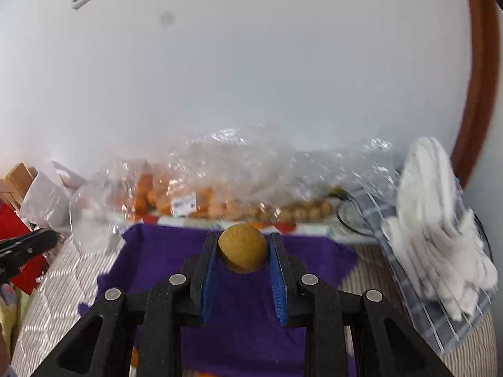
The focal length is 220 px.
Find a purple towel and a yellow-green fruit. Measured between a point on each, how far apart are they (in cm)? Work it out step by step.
Purple towel: at (243, 342), depth: about 21.3 cm
Yellow-green fruit: at (243, 251), depth: about 10.3 cm
Offset across the image: about 16.2 cm
Depth offset = 21.3 - 10.3 = 11.0 cm
Distance = sqrt(offset across the image^2 + depth offset^2) = sqrt(16.2^2 + 11.0^2) = 19.6 cm
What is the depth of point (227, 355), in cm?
20.1
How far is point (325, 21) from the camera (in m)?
0.253
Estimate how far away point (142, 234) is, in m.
0.353
